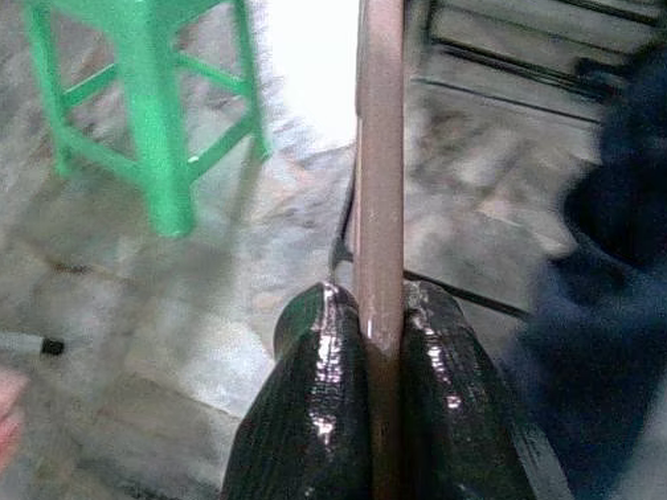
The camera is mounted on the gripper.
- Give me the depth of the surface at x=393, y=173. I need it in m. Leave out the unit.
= 0.092
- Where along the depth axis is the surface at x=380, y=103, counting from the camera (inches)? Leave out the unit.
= 3.8
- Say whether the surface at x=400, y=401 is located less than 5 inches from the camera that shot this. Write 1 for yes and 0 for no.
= 1
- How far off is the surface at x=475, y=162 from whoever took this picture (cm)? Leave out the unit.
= 114.5
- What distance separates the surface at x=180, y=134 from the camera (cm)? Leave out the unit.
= 82.5
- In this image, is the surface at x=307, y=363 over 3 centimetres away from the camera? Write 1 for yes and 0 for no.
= 1
